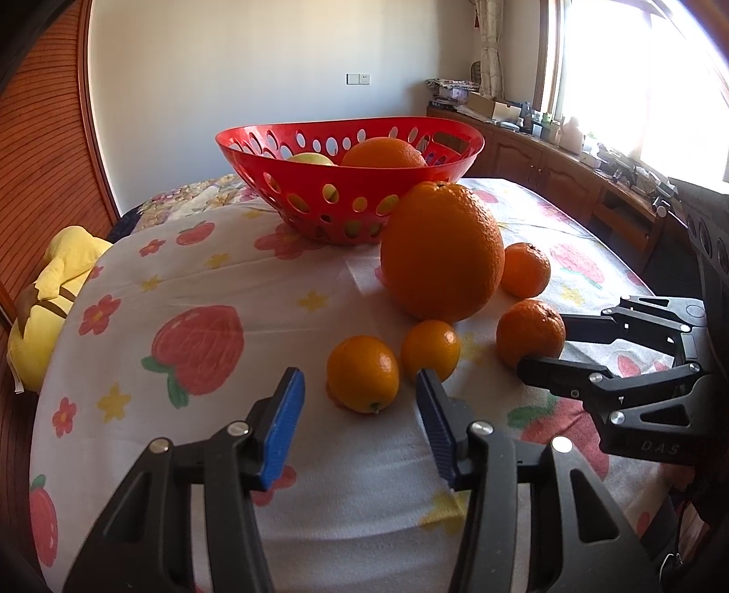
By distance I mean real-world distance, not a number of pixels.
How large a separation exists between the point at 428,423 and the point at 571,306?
199 mm

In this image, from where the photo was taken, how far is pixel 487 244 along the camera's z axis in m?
0.14

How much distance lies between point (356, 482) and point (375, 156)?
260 millimetres

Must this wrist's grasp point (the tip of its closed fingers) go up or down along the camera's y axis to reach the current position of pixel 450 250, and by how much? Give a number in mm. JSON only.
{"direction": "up", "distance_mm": 62}

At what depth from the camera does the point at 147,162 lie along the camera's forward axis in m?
1.37

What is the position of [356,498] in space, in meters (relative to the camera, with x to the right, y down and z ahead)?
(-0.003, 0.089, 0.106)

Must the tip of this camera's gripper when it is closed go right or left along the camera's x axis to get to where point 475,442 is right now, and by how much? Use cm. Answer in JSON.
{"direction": "right", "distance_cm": 3.3}

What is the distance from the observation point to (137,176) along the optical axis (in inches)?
54.93

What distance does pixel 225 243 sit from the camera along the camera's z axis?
25.3cm

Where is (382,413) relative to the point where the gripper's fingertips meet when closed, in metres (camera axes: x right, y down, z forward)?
(0.011, 0.023, 0.008)

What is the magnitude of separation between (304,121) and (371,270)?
1.95 metres

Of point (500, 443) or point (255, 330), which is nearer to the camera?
point (500, 443)

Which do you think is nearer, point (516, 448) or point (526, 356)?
point (516, 448)

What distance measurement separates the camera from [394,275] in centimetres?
15.5

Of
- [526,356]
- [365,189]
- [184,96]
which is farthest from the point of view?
[184,96]

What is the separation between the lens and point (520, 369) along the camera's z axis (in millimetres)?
135

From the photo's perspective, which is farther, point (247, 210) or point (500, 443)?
point (247, 210)

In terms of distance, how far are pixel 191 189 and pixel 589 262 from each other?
136.6cm

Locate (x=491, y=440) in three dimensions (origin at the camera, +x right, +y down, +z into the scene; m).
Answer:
(0.037, 0.039, 0.067)

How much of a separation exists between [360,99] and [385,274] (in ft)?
6.87

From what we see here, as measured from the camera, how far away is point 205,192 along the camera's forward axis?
38.88 inches

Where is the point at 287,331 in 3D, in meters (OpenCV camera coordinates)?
(-0.048, 0.019, 0.177)

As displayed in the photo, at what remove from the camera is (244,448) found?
68 mm

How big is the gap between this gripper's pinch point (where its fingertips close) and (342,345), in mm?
17

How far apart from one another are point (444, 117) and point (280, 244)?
81.81 inches

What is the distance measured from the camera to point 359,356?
128 mm

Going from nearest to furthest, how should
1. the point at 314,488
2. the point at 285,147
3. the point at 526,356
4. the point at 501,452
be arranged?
1. the point at 501,452
2. the point at 314,488
3. the point at 526,356
4. the point at 285,147
